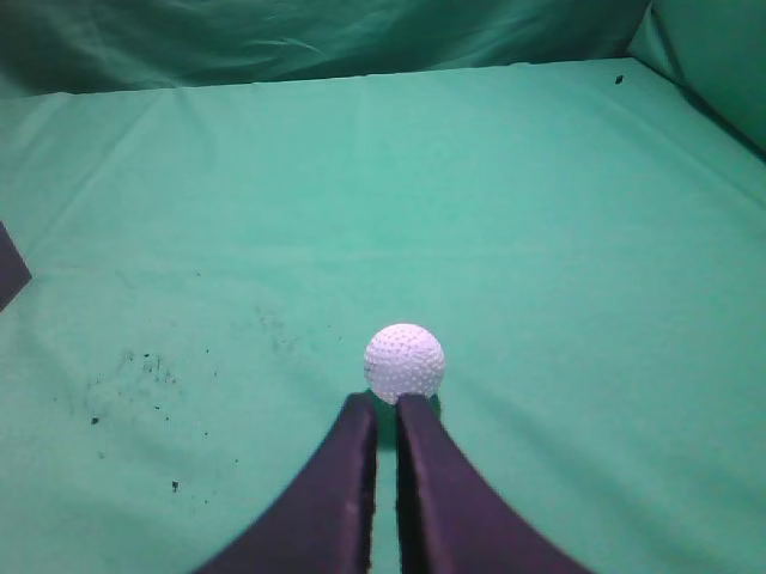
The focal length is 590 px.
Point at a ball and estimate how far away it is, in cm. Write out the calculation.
Position in the image: (406, 362)
Edges: (364, 363), (444, 363)
Span in pixels = 444 - 364 = 80 px
Actual span ≈ 3.8 cm
Depth = focal length × actual span / span in pixels = 590 × 3.8 / 80 = 28.0 cm
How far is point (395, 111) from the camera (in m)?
0.583
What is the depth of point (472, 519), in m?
0.073
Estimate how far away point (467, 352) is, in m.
0.321
